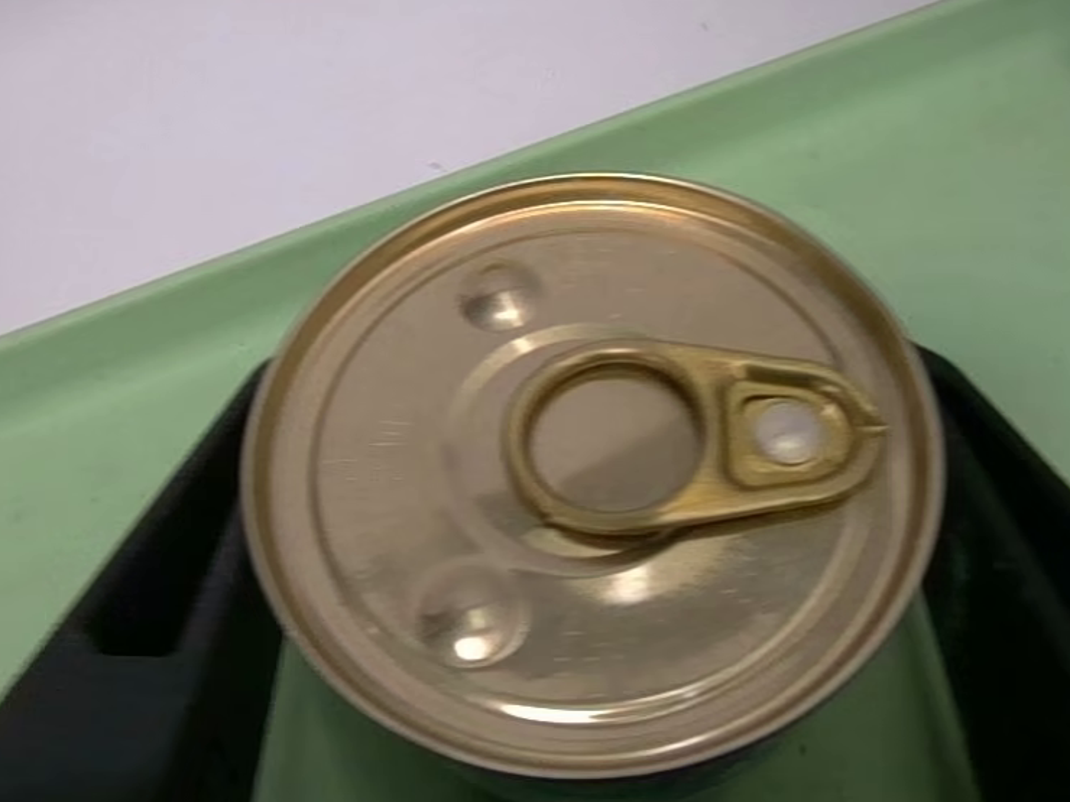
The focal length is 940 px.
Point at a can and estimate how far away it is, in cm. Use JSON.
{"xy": [595, 450], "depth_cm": 8.3}
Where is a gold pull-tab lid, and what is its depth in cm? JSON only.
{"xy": [768, 442], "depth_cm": 8.1}
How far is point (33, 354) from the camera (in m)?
0.141
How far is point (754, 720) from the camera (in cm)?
7.1
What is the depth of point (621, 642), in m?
0.074
